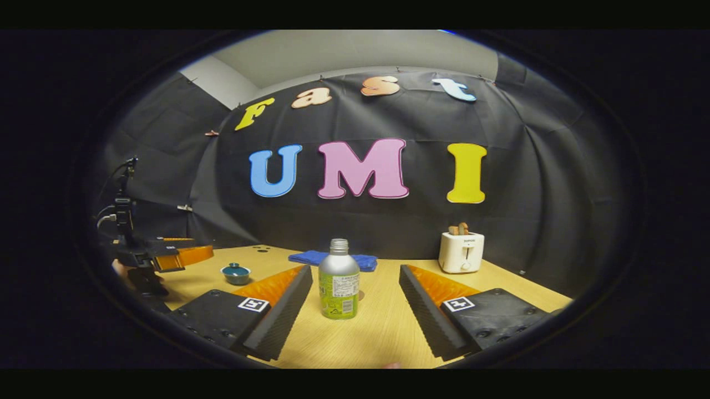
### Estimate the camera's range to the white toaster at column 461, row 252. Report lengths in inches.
17.1 inches

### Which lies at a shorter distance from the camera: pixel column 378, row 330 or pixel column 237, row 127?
pixel column 378, row 330

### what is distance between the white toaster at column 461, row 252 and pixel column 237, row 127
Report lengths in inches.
49.3 inches

